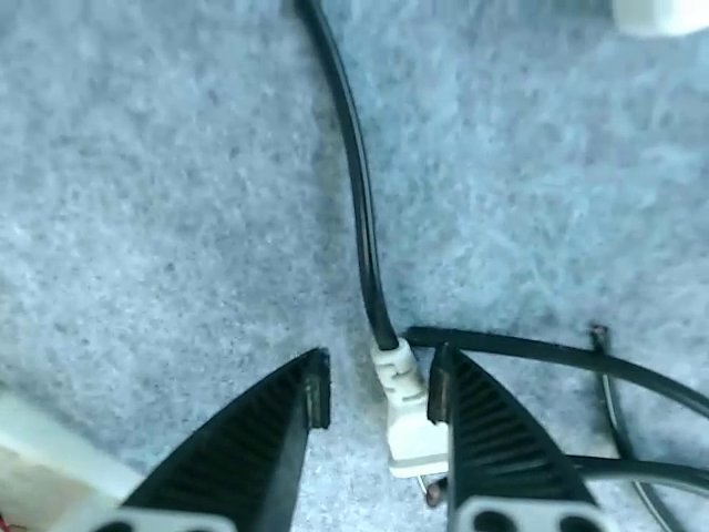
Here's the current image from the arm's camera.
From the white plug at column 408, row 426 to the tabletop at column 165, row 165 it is 85 millimetres.
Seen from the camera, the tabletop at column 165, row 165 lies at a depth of 109 millimetres.
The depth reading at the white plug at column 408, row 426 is 127 millimetres.
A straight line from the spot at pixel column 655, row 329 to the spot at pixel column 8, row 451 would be 165 millimetres long.
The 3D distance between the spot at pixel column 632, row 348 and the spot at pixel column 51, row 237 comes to 141 millimetres.
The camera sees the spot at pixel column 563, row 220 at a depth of 107 millimetres.
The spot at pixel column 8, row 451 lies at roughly 130 millimetres from the camera.
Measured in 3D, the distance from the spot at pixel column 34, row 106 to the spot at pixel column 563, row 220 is 114 millimetres.
